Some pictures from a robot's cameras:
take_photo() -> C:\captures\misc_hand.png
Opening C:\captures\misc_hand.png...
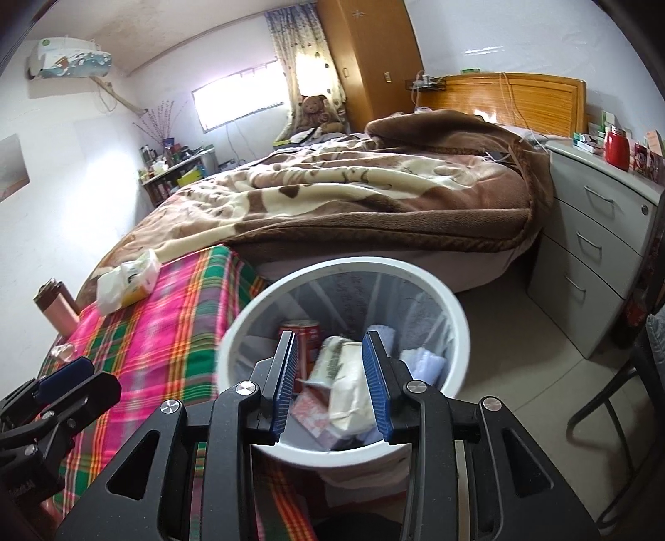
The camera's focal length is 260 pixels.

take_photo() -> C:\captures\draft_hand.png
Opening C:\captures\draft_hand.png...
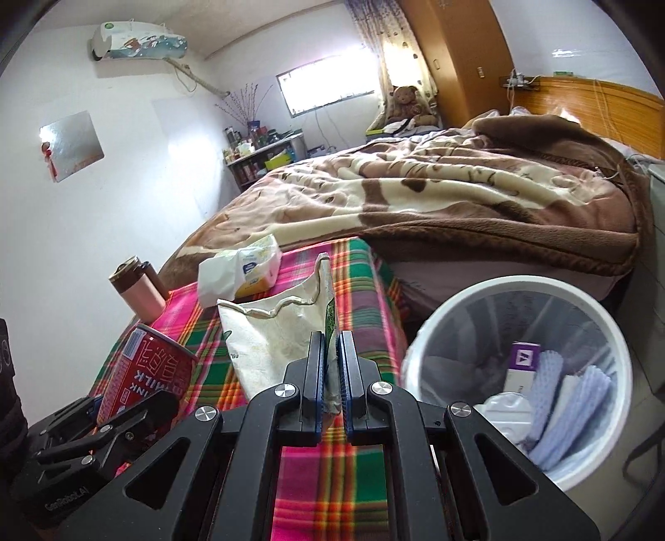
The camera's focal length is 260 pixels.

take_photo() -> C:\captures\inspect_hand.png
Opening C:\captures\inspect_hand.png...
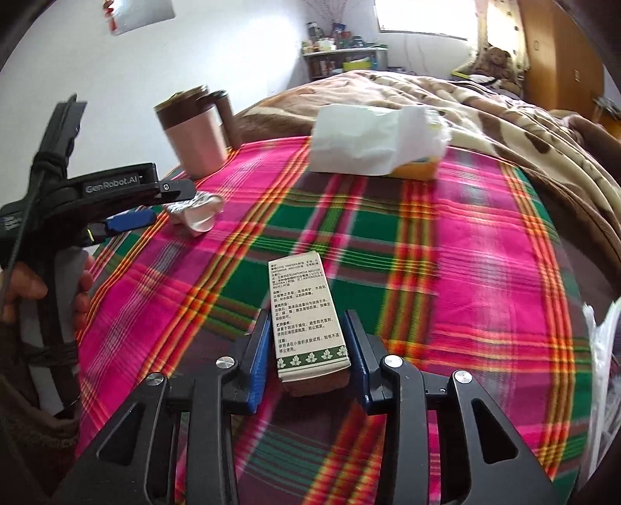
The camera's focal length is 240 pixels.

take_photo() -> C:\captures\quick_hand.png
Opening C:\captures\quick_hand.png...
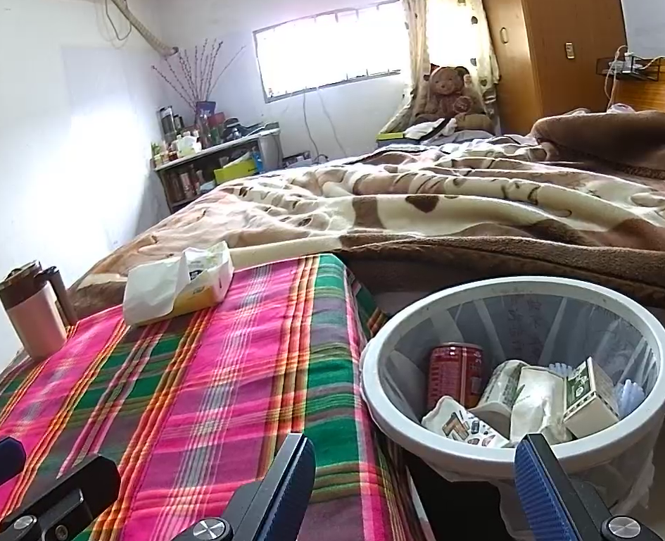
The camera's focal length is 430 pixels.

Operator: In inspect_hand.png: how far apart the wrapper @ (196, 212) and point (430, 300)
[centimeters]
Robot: 20.5 centimeters
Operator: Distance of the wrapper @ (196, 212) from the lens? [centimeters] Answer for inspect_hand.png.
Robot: 20.5 centimeters
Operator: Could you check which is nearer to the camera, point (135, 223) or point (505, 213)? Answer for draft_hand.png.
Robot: point (505, 213)
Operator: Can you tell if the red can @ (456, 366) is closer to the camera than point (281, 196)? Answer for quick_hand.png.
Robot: yes
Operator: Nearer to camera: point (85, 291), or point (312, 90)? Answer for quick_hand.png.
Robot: point (85, 291)
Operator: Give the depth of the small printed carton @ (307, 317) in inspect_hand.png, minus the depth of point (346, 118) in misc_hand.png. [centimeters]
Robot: -215.9 centimeters
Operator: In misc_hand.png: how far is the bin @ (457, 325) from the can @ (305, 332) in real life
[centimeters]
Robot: 16.4 centimeters
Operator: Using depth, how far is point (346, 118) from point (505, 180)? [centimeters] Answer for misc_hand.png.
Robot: 221.9 centimeters
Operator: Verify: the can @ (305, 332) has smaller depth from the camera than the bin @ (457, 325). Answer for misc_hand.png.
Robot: no
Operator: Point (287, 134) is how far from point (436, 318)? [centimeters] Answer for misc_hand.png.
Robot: 248.1 centimeters
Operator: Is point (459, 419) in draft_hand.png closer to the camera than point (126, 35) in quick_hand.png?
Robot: yes
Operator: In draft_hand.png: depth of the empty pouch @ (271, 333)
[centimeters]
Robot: 13.8 centimeters
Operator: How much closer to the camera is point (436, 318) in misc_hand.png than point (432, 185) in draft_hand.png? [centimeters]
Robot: 34.3 centimeters
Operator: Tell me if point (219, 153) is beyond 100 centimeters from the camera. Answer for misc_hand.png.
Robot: yes
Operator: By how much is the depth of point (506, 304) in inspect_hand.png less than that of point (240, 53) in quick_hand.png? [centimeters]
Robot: 255.1 centimeters
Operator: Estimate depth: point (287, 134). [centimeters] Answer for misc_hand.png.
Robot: 221.1 centimeters
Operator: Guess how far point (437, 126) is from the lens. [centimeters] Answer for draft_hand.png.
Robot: 197.0 centimeters
